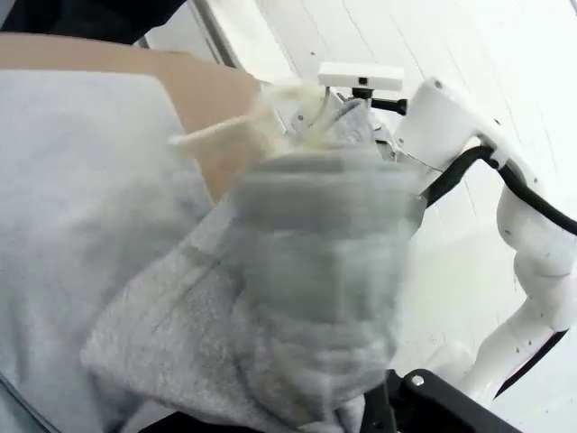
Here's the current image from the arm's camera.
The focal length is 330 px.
pixel (21, 355)-pixel (471, 275) closer to camera: Pixel (21, 355)
farther from camera (pixel (56, 317) vs pixel (104, 198)): Pixel (104, 198)
camera proximity pixel (59, 104) vs pixel (292, 54): Pixel (59, 104)
dist pixel (104, 198) to pixel (59, 104): 9.3 cm
